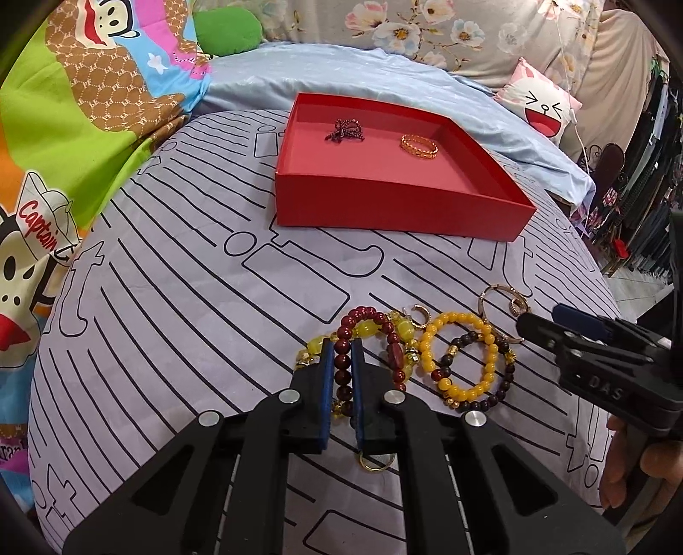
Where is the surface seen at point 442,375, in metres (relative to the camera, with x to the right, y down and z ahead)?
(0.060, 0.058, 0.140)

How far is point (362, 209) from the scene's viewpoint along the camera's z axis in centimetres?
19.3

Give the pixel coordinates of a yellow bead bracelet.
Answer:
[459, 354]

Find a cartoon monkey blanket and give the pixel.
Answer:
(64,150)

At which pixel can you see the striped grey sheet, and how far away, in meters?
(171, 320), 0.143 meters

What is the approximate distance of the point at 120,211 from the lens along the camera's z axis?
0.19 metres

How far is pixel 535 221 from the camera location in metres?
0.28

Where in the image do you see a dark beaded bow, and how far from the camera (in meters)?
[345, 130], 0.315 meters

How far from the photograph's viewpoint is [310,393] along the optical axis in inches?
3.13

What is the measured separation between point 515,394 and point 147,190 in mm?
382

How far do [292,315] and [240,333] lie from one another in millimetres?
34

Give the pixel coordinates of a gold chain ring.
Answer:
(419,146)

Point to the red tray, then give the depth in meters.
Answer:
(397, 214), 0.200 meters

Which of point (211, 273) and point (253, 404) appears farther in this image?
point (211, 273)

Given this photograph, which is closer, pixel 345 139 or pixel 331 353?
pixel 331 353

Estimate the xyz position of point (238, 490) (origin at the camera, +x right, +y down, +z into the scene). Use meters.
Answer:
(-0.022, 0.045, 0.039)

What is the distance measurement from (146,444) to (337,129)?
1.249 feet

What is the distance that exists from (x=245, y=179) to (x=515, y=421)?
0.31 meters

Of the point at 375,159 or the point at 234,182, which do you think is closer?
the point at 234,182

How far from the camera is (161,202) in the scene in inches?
7.97

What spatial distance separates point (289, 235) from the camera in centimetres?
19.9

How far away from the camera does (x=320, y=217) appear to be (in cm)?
19.7

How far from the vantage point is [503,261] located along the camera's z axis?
221mm
